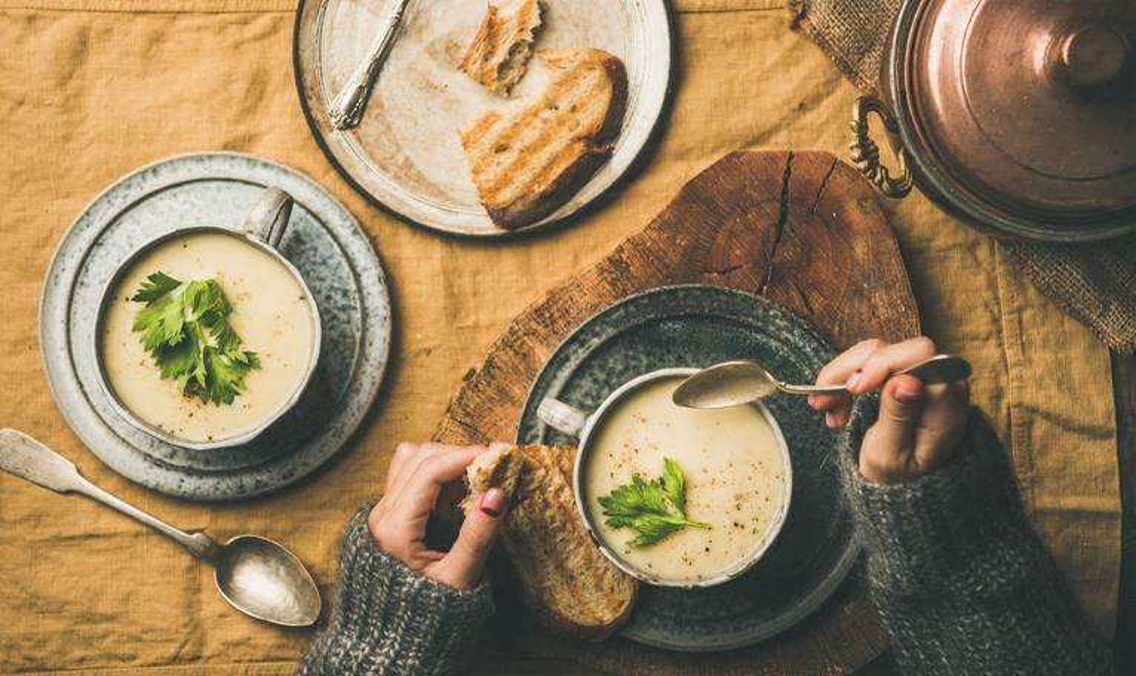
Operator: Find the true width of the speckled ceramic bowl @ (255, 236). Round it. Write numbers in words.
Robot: thirteen centimetres
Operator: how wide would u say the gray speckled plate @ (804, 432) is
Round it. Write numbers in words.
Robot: twenty-one centimetres
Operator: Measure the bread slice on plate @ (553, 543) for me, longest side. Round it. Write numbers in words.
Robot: thirteen centimetres
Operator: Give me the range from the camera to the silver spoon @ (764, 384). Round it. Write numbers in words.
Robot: seventy-five centimetres
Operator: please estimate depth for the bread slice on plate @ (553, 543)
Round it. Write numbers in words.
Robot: seventy-nine centimetres
